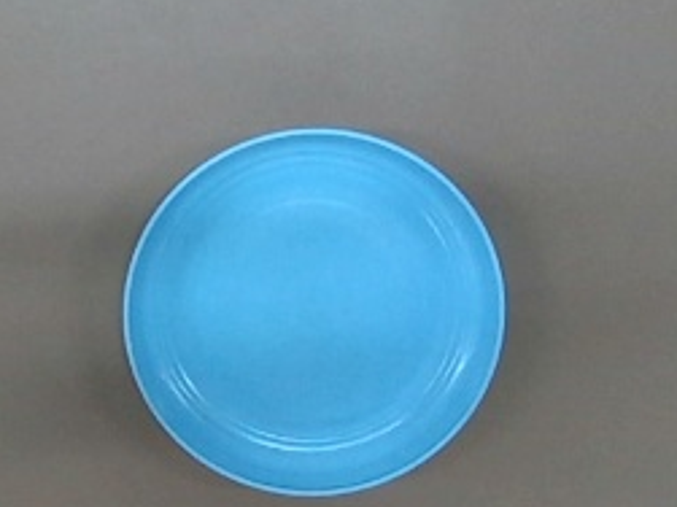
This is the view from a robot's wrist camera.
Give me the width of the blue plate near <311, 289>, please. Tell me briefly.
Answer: Edge to edge, the blue plate near <311, 289> spans 7.7 in.
